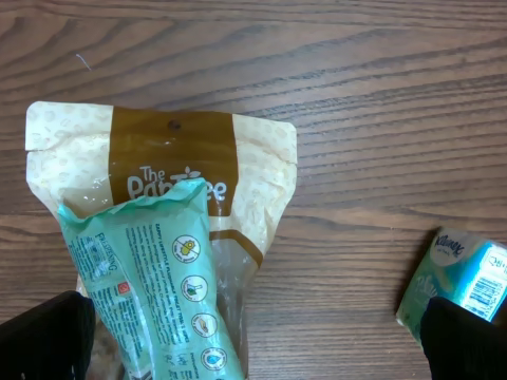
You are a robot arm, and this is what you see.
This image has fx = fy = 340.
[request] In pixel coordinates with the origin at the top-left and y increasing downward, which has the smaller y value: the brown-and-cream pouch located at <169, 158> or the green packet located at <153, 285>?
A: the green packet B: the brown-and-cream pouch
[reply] B
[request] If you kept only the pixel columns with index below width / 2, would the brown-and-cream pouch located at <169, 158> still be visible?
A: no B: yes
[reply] B
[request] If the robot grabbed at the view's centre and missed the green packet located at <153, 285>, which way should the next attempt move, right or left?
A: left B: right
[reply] A
